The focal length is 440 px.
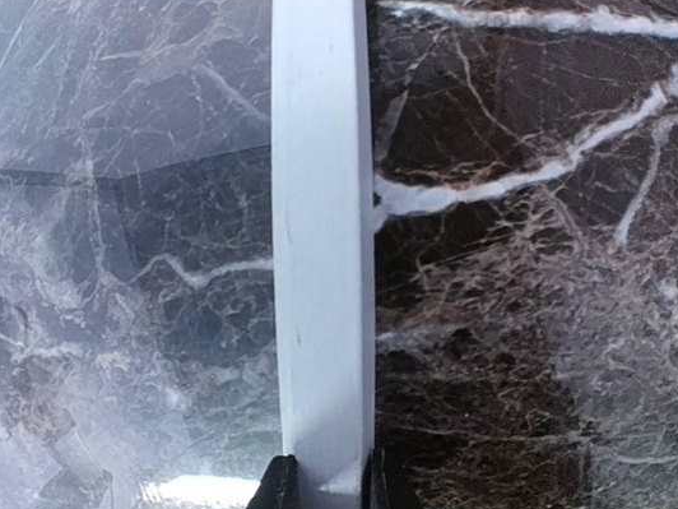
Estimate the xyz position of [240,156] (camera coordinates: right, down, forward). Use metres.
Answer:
(-0.024, -0.024, 0.103)

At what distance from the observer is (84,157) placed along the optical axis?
0.116m

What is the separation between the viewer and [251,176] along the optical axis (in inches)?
4.03

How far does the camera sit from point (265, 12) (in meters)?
0.099

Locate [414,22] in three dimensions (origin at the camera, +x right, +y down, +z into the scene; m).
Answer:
(0.018, -0.053, 0.090)

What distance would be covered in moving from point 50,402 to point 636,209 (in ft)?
0.618

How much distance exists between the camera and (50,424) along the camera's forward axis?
13.0cm

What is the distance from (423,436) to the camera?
9.6 cm

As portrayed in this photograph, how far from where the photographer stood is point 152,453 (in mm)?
117

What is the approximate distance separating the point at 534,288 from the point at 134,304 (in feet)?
0.340

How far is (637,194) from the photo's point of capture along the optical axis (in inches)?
3.15

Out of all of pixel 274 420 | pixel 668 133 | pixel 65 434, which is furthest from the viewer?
pixel 65 434

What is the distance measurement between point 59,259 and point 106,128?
0.150 ft

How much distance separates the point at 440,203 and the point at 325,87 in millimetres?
35

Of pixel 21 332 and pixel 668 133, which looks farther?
pixel 21 332

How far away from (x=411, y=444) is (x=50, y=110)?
5.93 inches

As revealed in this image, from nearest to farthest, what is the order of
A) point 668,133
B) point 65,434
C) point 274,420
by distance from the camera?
1. point 668,133
2. point 274,420
3. point 65,434

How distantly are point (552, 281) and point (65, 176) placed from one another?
0.140 meters

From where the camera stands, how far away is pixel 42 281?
0.125m

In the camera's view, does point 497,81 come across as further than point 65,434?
No

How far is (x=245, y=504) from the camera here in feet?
0.360

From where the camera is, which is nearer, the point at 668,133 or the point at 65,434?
the point at 668,133

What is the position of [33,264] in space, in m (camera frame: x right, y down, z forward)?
(-0.106, 0.004, 0.126)
